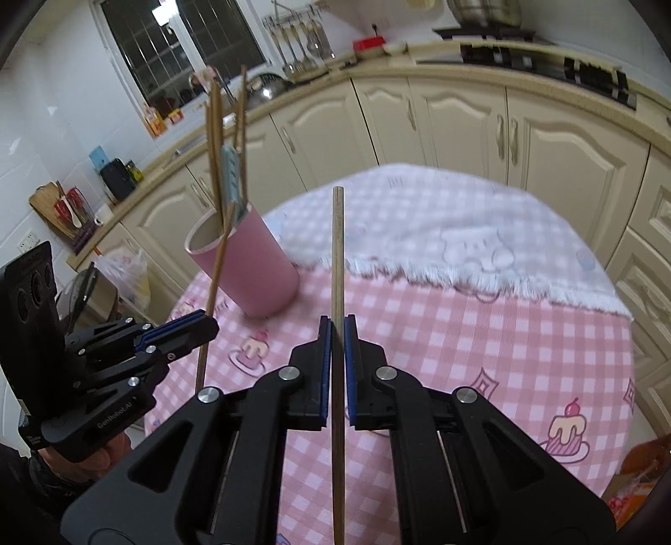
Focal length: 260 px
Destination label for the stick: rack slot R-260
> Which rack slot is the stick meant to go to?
Rack slot R-260
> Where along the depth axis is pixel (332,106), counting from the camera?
approx. 108 cm
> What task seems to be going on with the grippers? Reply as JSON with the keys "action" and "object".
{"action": "gripping", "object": "thin stick"}
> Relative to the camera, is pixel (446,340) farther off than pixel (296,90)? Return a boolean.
false
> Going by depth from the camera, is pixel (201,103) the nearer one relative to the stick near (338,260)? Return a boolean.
false
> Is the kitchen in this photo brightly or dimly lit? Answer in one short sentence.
The kitchen is brightly lit.
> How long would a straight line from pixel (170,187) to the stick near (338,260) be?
approx. 114 cm
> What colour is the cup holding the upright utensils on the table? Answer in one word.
Pink
